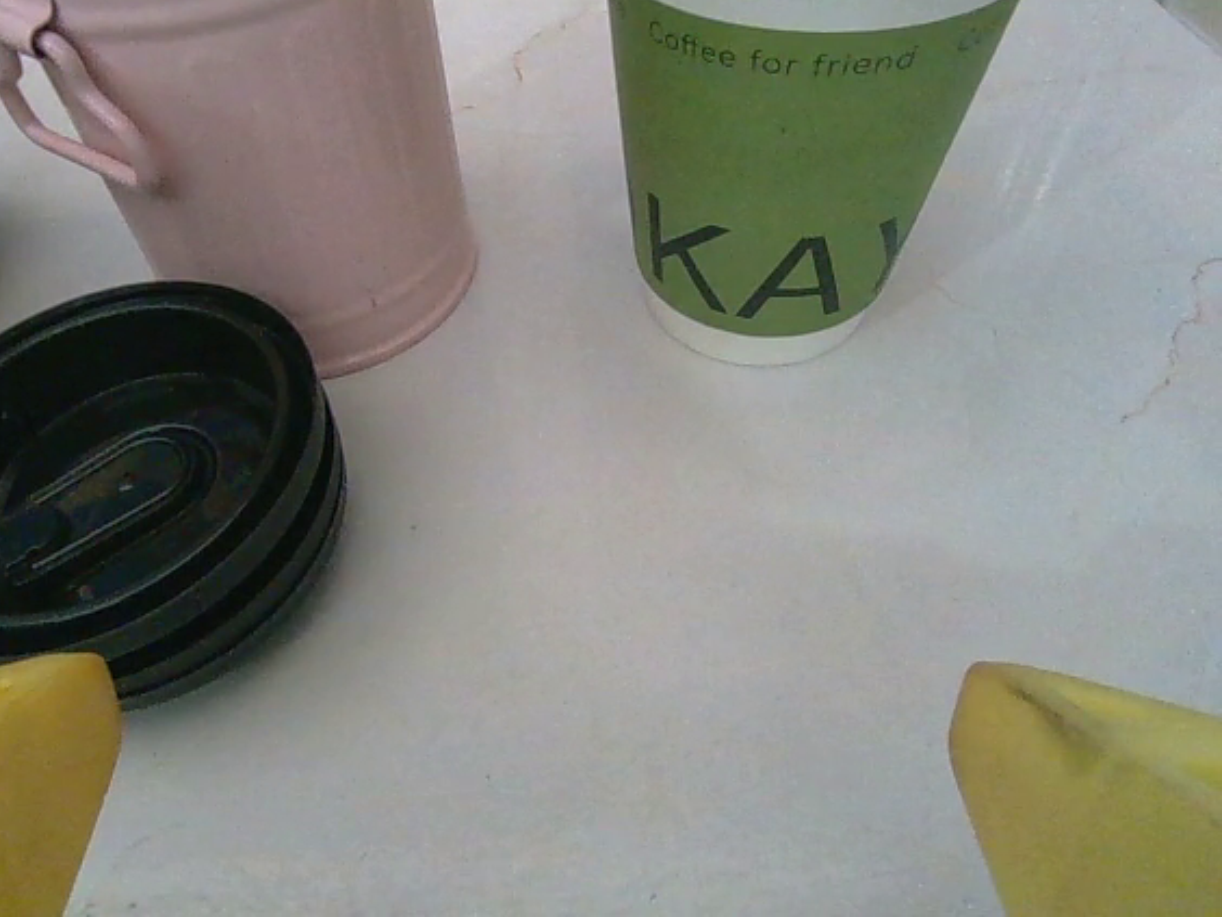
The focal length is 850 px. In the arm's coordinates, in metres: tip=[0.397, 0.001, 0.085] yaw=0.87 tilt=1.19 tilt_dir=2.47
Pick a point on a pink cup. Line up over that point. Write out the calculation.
Pink cup: at (241, 59)
Going straight down, the gripper lands at: (566, 864)
Error right in the image: about -0.055 m
Error up in the image: about 0.118 m
Image right, in the arm's axes = (cos(yaw), sin(yaw)) = (cos(0.87), sin(0.87)) = (0.645, 0.764)
Image up, in the arm's axes = (-sin(yaw), cos(yaw)) = (-0.764, 0.645)
Move = error right * image right + error up * image up = -0.055 * (0.645, 0.764) + 0.118 * (-0.764, 0.645) = (-0.126, 0.034) m
Goal = tip + move = (0.397, 0.001) + (-0.126, 0.034) = (0.271, 0.035) m
Distance to move = sqrt((-0.126)^2 + 0.034^2) = 0.131 m
Lined up before moving (within 0.02 m)? 0.131 >= 0.02, so no
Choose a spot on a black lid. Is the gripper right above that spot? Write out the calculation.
Black lid: at (118, 484)
Going straight down, the gripper lands at: (566, 864)
Error right in the image: about -0.092 m
Error up in the image: about 0.067 m
Image right, in the arm's axes = (cos(yaw), sin(yaw)) = (cos(0.87), sin(0.87)) = (0.645, 0.764)
Image up, in the arm's axes = (-sin(yaw), cos(yaw)) = (-0.764, 0.645)
Move = error right * image right + error up * image up = -0.092 * (0.645, 0.764) + 0.067 * (-0.764, 0.645) = (-0.111, -0.027) m
Goal = tip + move = (0.397, 0.001) + (-0.111, -0.027) = (0.286, -0.026) m
Distance to move = sqrt((-0.111)^2 + (-0.027)^2) = 0.114 m
Lined up (within 0.02 m)? 0.114 >= 0.02, so no
